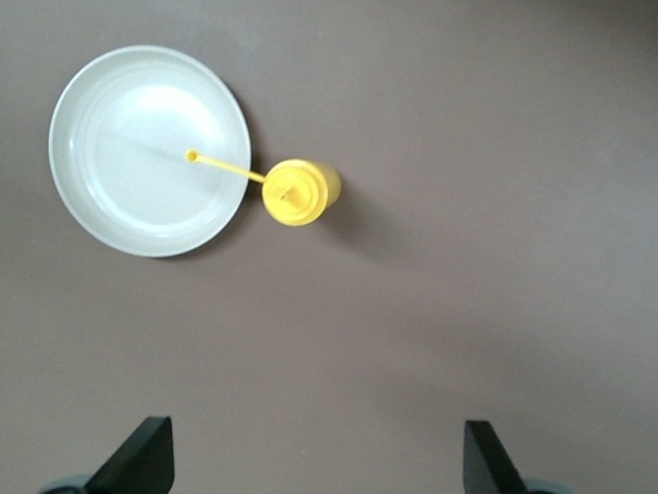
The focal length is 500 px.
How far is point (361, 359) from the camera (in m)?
0.522
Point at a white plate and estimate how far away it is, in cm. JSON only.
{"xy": [142, 106], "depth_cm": 48.8}
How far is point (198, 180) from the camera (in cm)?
49.7
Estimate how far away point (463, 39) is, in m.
0.471
